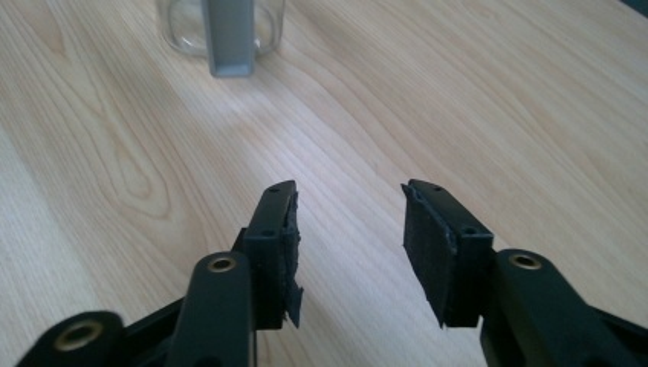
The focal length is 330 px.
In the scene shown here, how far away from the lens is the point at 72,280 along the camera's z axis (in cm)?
13.0

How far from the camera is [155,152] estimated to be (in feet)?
0.538

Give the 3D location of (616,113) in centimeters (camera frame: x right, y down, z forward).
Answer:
(22.6, -5.3, 25.4)

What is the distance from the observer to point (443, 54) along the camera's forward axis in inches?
9.85

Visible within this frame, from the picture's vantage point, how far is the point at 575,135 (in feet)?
0.762

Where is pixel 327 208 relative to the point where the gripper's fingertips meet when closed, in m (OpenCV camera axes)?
(-0.007, 0.006, 0.055)

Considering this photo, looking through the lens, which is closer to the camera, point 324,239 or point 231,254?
point 231,254

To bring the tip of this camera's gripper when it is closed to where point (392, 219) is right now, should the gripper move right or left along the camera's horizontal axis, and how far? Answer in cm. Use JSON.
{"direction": "right", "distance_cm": 2.6}

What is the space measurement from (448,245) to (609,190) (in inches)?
8.24

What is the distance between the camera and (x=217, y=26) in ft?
0.534

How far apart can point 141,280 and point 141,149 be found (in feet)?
0.214

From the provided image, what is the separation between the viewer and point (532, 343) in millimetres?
52

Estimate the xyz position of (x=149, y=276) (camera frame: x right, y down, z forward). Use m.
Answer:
(-0.072, 0.038, 0.136)

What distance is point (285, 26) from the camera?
0.230 meters

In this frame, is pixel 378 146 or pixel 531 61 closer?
pixel 378 146

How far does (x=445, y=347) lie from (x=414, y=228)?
8.4 centimetres

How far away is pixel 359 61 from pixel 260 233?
0.185 meters

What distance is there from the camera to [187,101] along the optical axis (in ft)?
0.600

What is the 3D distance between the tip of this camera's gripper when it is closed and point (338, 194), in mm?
60

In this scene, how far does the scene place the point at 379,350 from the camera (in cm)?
14.0

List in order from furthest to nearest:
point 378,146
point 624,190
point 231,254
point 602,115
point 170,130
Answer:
point 602,115
point 624,190
point 378,146
point 170,130
point 231,254

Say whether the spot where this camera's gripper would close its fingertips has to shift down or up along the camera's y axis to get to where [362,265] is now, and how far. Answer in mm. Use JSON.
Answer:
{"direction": "down", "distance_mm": 32}

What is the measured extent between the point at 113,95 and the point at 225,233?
0.099m

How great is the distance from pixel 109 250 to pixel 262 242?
0.339 ft

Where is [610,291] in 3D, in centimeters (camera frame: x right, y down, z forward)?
(15.3, 5.8, 17.6)

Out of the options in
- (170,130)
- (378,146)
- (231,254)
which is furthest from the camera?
(378,146)

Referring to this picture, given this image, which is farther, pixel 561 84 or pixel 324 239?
pixel 561 84
